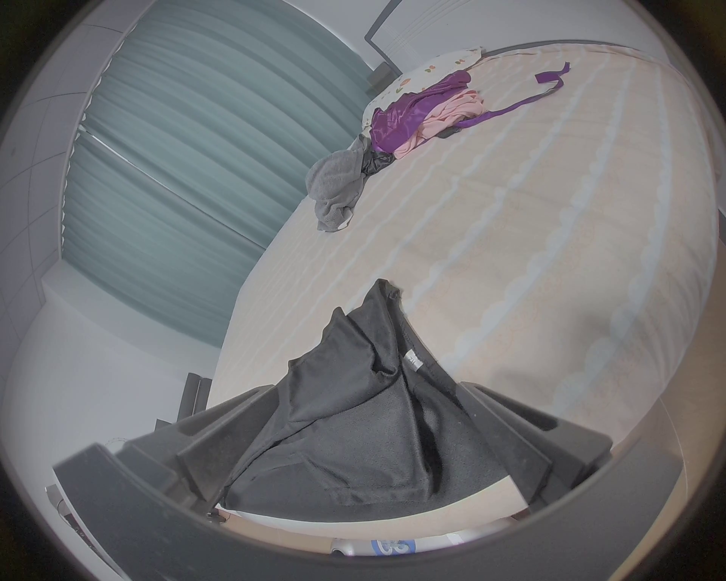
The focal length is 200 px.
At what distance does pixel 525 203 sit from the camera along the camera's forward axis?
5.79 inches

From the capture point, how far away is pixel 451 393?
0.13 m

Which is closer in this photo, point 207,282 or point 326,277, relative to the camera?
point 326,277

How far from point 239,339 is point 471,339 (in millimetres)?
811

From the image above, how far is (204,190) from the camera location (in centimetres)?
117.9

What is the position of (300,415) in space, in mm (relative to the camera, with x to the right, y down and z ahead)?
(-77, 158, 216)

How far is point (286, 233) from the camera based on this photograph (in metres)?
0.96

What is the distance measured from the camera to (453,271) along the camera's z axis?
0.18 meters

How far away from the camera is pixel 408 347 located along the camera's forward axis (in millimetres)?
173

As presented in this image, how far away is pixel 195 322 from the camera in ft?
6.10

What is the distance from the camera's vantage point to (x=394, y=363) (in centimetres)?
16.1

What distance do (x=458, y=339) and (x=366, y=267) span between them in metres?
0.18

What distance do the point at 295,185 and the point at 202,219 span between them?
84.8 cm

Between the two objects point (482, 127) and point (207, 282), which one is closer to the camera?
point (482, 127)

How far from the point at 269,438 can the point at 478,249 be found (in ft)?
1.24

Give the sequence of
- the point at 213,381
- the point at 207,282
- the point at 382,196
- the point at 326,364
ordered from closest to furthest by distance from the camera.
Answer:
1. the point at 326,364
2. the point at 382,196
3. the point at 213,381
4. the point at 207,282

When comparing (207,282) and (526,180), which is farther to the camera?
(207,282)

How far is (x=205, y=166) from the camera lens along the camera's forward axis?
1.08 meters

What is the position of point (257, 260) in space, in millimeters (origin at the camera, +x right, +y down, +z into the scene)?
(-962, -278, 1657)

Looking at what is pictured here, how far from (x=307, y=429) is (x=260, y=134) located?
170.6 centimetres

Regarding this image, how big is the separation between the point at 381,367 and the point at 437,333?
0.195 feet

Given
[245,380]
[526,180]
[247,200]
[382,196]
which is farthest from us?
[247,200]

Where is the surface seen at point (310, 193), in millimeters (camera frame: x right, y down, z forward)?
(-132, -246, 461)
